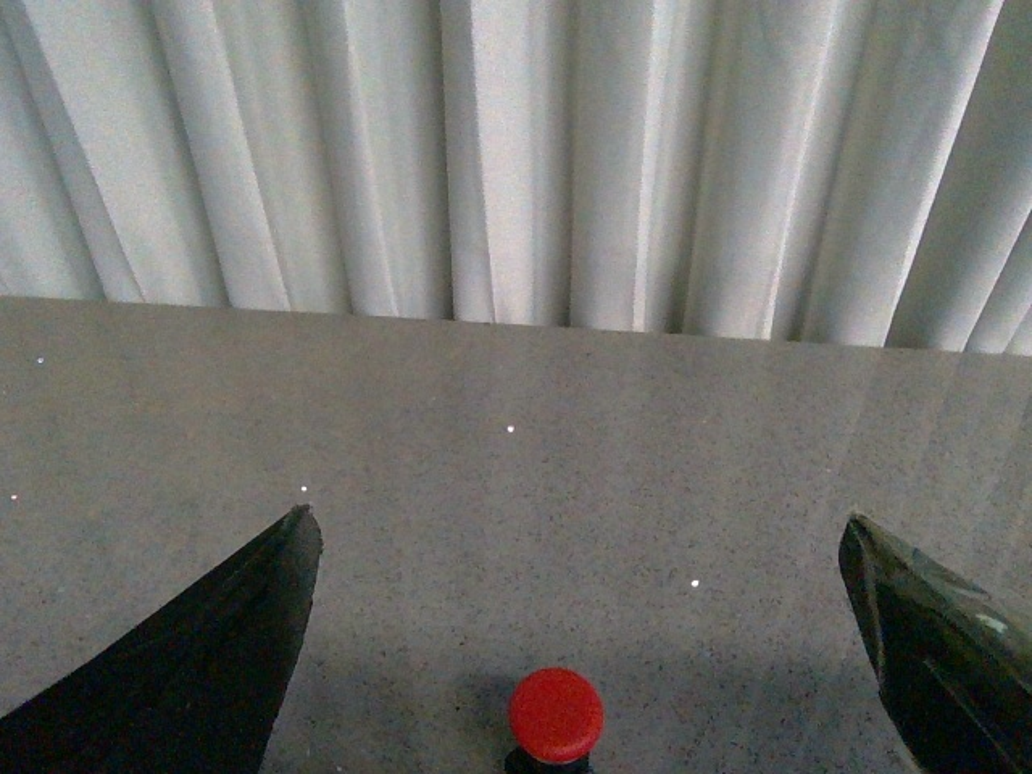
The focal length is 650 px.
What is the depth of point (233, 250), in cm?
73.0
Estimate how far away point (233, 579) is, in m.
0.08
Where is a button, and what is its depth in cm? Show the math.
Location: (557, 715)
Edges: (508, 719), (603, 719)
Apparent span = 603 − 508 = 95 px
Physical span ≈ 3.7 cm
Distance = focal length × physical span / apparent span = 650 × 3.7 / 95 = 25.3 cm
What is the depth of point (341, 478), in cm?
49.3
